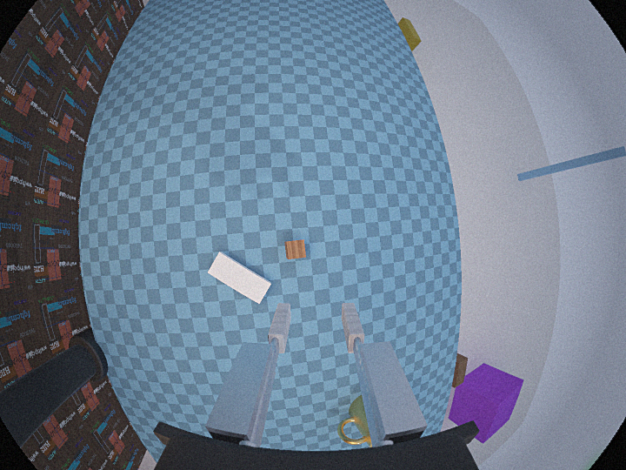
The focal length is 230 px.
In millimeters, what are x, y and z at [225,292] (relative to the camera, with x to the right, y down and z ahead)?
(-120, 78, 287)

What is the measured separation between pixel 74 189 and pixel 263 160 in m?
0.493

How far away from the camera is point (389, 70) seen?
14.78 inches

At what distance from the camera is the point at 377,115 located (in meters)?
0.358

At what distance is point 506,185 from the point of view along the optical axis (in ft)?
5.397

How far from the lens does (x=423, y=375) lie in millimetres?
359

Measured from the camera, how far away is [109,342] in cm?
23.2

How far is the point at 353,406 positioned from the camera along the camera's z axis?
0.312 metres

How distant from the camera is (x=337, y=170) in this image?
333 millimetres

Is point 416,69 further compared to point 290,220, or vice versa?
point 416,69

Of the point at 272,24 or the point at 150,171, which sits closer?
the point at 150,171

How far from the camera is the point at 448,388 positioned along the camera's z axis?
378 mm

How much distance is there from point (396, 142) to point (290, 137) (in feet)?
0.620

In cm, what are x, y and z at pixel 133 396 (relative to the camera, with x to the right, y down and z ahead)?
(-31.5, 28.3, 23.1)

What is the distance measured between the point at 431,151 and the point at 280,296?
0.384 meters

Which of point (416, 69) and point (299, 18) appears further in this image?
point (416, 69)

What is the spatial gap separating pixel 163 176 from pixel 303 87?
26.6 centimetres
